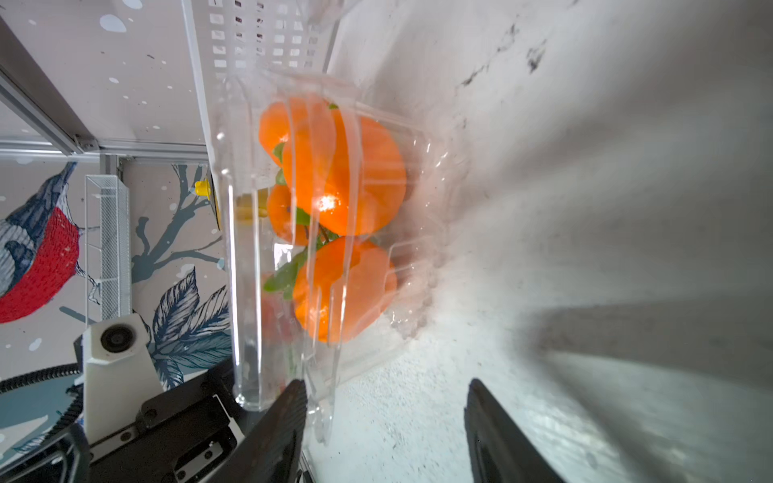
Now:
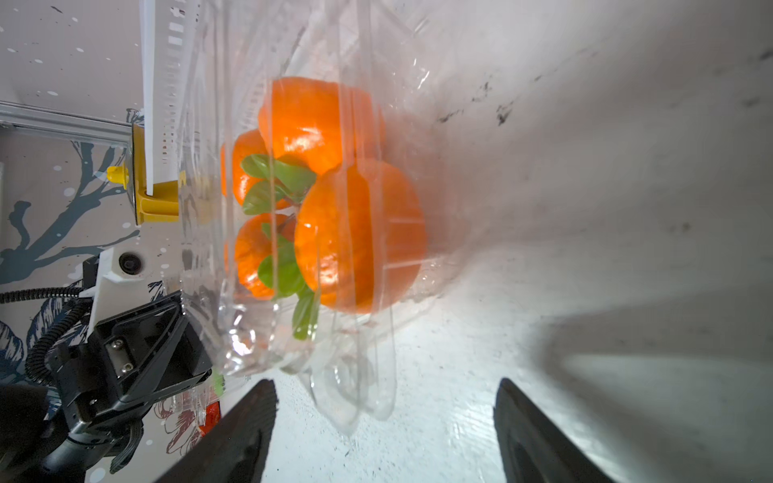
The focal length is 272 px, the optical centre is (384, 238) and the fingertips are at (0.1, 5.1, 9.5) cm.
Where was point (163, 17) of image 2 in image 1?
[206, 50]
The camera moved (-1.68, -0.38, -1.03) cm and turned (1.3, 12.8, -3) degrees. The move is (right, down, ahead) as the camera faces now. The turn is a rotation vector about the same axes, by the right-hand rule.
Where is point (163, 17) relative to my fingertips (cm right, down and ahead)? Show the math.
Match in image 1: (206, 50)
Lens distortion: small
Corrected for the turn = (206, 50) rotated by (-1.3, -12.8, 3) degrees = (120, 11)
Shift in x = 120 - 163 = -43 px
Pixels from centre = 120 - 384 = -264 px
Depth = (focal length * move right - pixels from centre * move ahead) / shift = (272 * (-1.68) - (-264) * (-1.03)) / (-43) = (-456.96 - 271.92) / (-43) = -728.88 / (-43) = 17.0 cm
Right of the camera ≈ -13.9 cm
Down from the camera ≈ -12.9 cm
From the fingertips = (right, down, depth) - fingertips = (-13.9, -12.9, 17.0) - (0.1, 5.1, 9.5) = (-14.0, -18.0, 7.5) cm
If I closed now, would that point be between the fingertips? no
